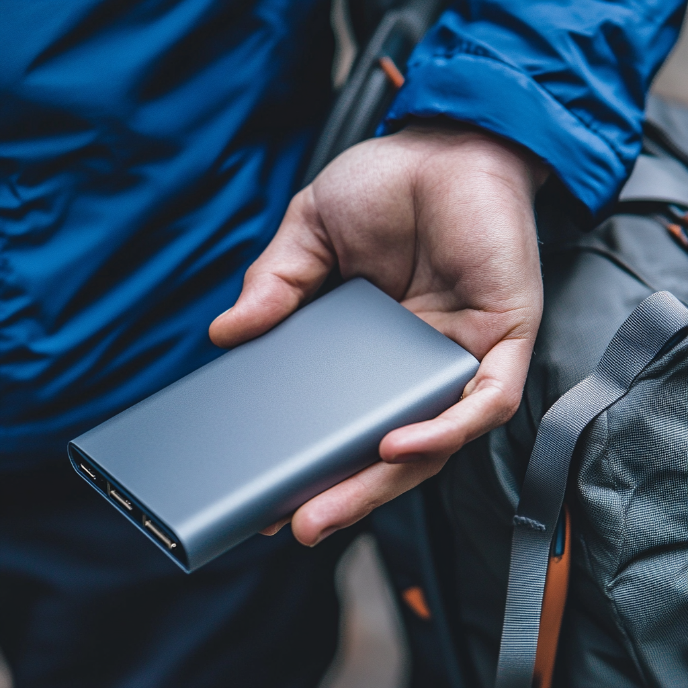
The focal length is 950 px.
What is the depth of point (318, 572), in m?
0.45
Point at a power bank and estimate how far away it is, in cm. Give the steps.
Position in the image: (271, 421)
Endpoints: (112, 504), (442, 336)
Span in the image = √((442 − 112)² + (504 − 336)²) = 370 px
Real span ≈ 13.2 cm
Distance from the camera = focal length × real span ÷ span in the image = 950 × 13.2 ÷ 370 = 33.9 cm
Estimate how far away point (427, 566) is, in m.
0.43
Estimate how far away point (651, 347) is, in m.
0.33
